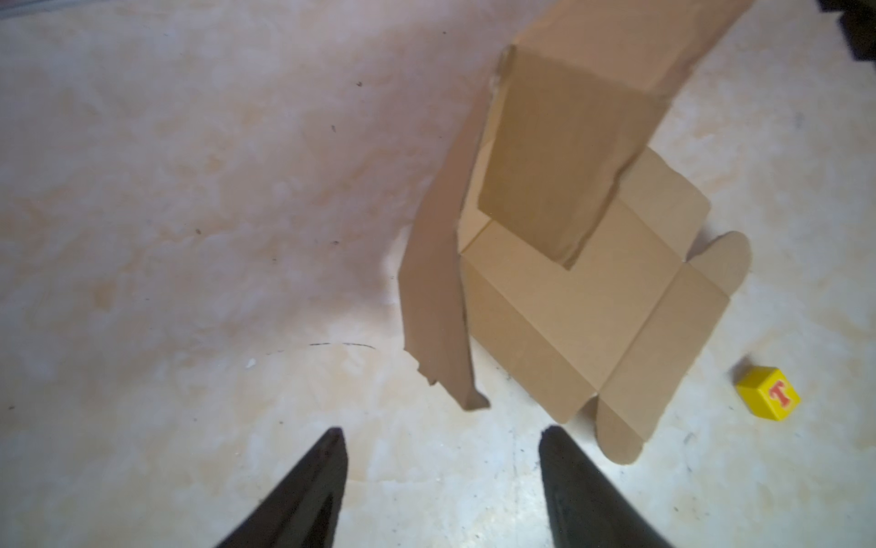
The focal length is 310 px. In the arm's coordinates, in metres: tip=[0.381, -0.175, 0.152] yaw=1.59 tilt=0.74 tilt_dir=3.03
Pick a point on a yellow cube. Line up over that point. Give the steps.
Yellow cube: pixel (764, 389)
Where the gripper would land: (419, 397)
Gap right in the picture ~ 0.279 m
Gap up in the picture ~ 0.003 m
Picture right, in the arm's axes = (cos(yaw), sin(yaw)) = (cos(1.59), sin(1.59)) = (-0.019, 1.000)
Picture up, in the arm's axes = (-sin(yaw), cos(yaw)) = (-1.000, -0.019)
Move = gap right * picture right + gap up * picture up = 0.279 * (-0.019, 1.000) + 0.003 * (-1.000, -0.019) = (-0.008, 0.279) m
Target = tip + move = (0.381, -0.175) + (-0.008, 0.279) = (0.373, 0.104) m
Distance to move = sqrt((-0.008)**2 + 0.279**2) = 0.279 m
Already lined up (within 0.02 m)? 0.279 >= 0.02, so no
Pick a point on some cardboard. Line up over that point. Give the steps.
Cardboard: pixel (600, 324)
Where the gripper would land: (419, 397)
Gap right in the picture ~ 0.140 m
Gap up in the picture ~ 0.050 m
Picture right, in the arm's axes = (cos(yaw), sin(yaw)) = (cos(1.59), sin(1.59)) = (-0.019, 1.000)
Picture up, in the arm's axes = (-sin(yaw), cos(yaw)) = (-1.000, -0.019)
Move = gap right * picture right + gap up * picture up = 0.140 * (-0.019, 1.000) + 0.050 * (-1.000, -0.019) = (-0.053, 0.139) m
Target = tip + move = (0.381, -0.175) + (-0.053, 0.139) = (0.328, -0.036) m
Distance to move = sqrt((-0.053)**2 + 0.139**2) = 0.149 m
Already lined up (within 0.02 m)? 0.149 >= 0.02, so no
